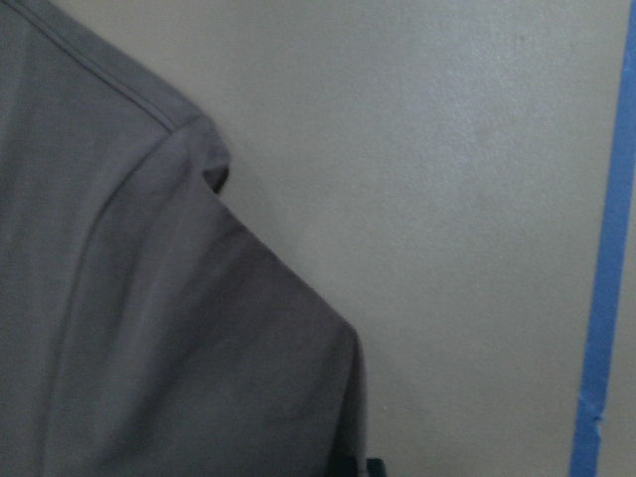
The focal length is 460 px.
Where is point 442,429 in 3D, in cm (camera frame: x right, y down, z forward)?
(4.8, 7.5, 17.7)

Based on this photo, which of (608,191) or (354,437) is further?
(608,191)

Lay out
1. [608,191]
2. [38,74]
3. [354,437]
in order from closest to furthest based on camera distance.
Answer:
[354,437], [608,191], [38,74]

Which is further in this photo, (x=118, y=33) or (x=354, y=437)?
(x=118, y=33)

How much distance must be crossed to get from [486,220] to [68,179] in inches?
7.09

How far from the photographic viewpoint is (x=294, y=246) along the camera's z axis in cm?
19.2

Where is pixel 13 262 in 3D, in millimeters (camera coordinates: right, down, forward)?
(-131, 11, 197)

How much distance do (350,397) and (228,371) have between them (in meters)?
0.049

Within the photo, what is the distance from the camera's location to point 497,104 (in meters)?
0.197

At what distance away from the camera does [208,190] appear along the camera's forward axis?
19.6cm

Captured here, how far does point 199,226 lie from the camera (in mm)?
191

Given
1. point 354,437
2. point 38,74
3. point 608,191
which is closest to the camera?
point 354,437

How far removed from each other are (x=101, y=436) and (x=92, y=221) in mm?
87

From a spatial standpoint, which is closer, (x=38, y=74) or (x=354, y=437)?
(x=354, y=437)

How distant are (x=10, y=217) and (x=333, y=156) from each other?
0.470 feet

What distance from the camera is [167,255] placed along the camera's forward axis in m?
0.190

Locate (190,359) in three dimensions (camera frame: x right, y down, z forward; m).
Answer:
(-0.051, 0.048, 0.181)

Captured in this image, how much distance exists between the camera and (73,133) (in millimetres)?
204

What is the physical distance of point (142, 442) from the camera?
0.574 feet

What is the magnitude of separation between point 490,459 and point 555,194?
0.355 feet

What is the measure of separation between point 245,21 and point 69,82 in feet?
0.279

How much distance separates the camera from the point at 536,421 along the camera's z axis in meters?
0.176

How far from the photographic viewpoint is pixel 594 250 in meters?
0.185
